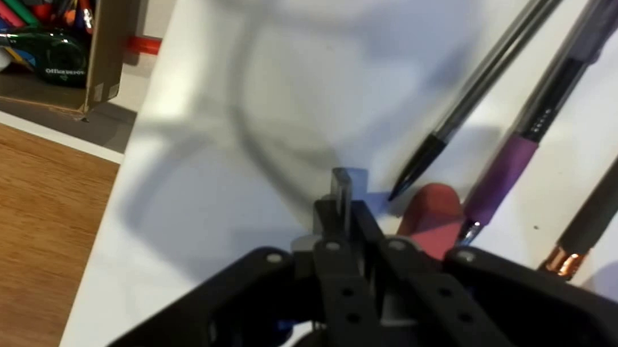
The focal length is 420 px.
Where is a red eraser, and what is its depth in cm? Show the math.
Position in the image: (433, 217)
Edge pixels: (411, 202), (458, 233)
Size in pixels = √((458 - 411)² + (233 - 202)²) = 56 px
Actual size ≈ 2.2 cm
Distance from the camera = focal length · actual size / size in pixels = 420 · 2.2 / 56 = 16.5 cm
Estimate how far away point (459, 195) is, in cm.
18.4
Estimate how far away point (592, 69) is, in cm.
16.8
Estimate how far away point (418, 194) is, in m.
0.180
